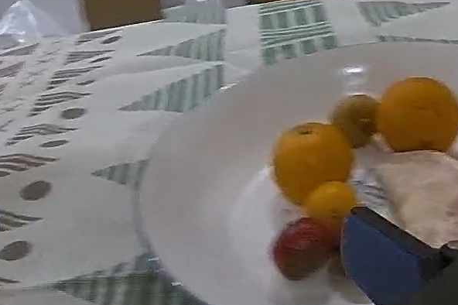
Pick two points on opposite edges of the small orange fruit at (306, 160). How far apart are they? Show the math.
True span ≈ 3.6 cm
Opposite edges: (275, 179), (344, 138)
Apparent span = √((344 − 275)² + (179 − 138)²) = 80 px
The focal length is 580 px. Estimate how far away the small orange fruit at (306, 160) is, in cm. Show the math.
Distance from the camera = focal length × true span / apparent span = 580 × 3.6 / 80 = 26.1 cm
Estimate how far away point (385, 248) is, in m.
0.11
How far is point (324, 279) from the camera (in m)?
0.21
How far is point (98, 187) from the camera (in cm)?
31.9
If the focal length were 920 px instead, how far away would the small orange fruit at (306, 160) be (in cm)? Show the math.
Distance from the camera = focal length × true span / apparent span = 920 × 3.6 / 80 = 41.4 cm
